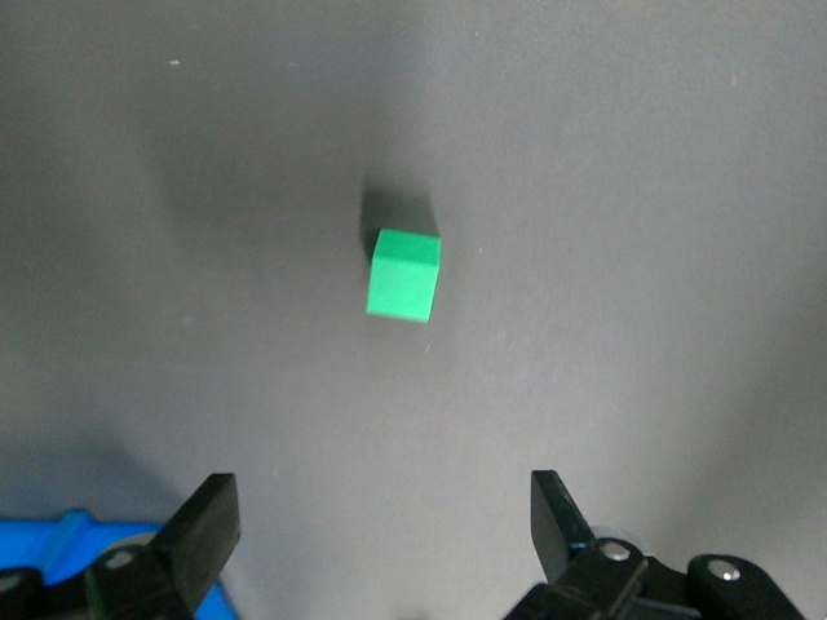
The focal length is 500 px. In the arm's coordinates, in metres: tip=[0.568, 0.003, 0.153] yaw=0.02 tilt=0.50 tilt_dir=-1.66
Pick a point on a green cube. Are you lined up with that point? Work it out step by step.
Green cube: at (403, 274)
Spot straight below the gripper: (410, 304)
Gap right in the image ≈ -0.004 m
Gap up in the image ≈ 0.018 m
Image right, in the arm's axes = (cos(yaw), sin(yaw)) = (cos(0.02), sin(0.02)) = (1.000, 0.020)
Image up, in the arm's axes = (-sin(yaw), cos(yaw)) = (-0.020, 1.000)
Move = gap right * image right + gap up * image up = -0.004 * (1.000, 0.020) + 0.018 * (-0.020, 1.000) = (-0.004, 0.018) m
Target = tip + move = (0.568, 0.003) + (-0.004, 0.018) = (0.564, 0.021) m
Length of the move = sqrt((-0.004)^2 + 0.018^2) = 0.018 m
Lined up (within 0.02 m)? 0.018 < 0.02, so yes
